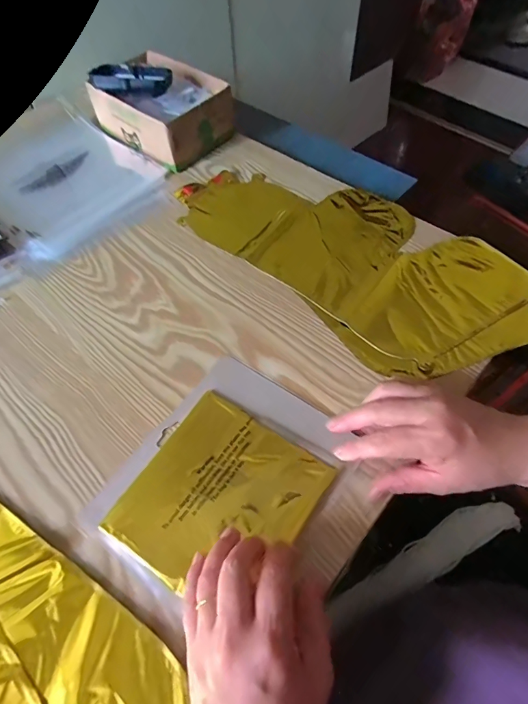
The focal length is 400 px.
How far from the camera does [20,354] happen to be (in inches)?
16.62

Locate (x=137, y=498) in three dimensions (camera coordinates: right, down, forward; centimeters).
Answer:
(-10.5, 12.1, 33.2)

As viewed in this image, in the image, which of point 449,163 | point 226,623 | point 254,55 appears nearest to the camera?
point 226,623

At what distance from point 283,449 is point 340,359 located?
4.40 inches

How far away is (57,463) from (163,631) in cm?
16.7

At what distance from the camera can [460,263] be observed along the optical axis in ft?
1.483

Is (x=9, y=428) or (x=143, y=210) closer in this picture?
(x=9, y=428)

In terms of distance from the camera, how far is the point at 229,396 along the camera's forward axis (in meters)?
0.379

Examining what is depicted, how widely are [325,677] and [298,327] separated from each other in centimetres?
28.7

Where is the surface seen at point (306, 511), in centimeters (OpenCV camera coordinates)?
(3.4, 12.5, 31.6)

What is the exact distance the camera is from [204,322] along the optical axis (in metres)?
0.432

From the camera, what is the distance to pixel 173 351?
414 mm

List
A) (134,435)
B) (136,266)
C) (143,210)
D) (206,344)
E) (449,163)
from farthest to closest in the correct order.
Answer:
(449,163), (143,210), (136,266), (206,344), (134,435)

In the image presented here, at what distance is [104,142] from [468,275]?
57.3 centimetres

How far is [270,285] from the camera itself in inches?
17.87

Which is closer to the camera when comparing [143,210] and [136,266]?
[136,266]

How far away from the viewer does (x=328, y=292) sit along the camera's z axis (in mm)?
445

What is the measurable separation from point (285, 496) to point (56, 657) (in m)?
0.192

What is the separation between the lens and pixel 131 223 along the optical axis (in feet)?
1.736

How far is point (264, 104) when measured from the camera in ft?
3.676

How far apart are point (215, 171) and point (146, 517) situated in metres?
0.471

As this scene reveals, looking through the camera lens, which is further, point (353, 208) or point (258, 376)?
point (353, 208)

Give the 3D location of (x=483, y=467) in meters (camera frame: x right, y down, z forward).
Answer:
(0.156, 0.082, 0.288)
